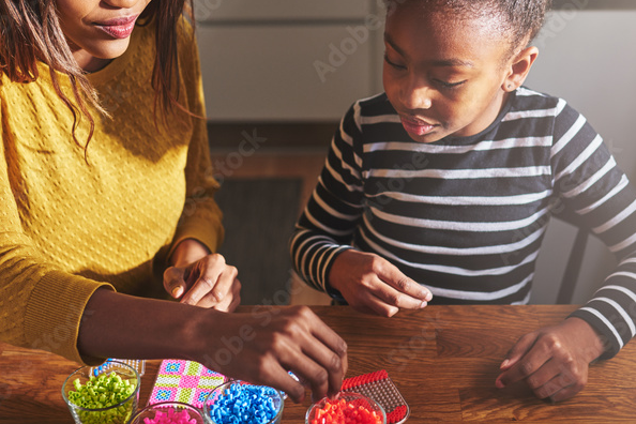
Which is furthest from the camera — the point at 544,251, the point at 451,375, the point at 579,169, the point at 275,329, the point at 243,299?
the point at 243,299

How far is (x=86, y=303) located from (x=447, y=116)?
53 cm

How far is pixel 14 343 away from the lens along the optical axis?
0.95 metres

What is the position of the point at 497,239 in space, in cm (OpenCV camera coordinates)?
(28, 4, 128)

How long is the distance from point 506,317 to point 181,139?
60 cm

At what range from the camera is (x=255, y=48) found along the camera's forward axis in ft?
9.67

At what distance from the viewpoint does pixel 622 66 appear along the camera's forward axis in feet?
5.63

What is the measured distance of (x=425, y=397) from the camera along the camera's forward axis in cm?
97

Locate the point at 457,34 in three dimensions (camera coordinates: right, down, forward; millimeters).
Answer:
(180, -228, 1043)

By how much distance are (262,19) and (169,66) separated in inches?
66.3

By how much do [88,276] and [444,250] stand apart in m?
0.57

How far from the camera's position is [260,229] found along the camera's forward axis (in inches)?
106

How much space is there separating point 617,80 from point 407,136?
692 millimetres

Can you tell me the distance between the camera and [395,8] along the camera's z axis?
109 cm

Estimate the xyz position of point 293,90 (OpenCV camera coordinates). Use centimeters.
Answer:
(-9, -46, 304)

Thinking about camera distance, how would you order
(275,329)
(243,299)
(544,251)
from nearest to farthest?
(275,329) → (544,251) → (243,299)

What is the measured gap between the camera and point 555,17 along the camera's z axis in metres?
1.67

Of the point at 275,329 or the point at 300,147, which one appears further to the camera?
the point at 300,147

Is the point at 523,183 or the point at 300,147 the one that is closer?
the point at 523,183

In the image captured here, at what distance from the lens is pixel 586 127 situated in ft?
4.05

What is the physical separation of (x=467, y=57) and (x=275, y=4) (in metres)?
1.91

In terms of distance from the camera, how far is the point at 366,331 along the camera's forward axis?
1072 millimetres
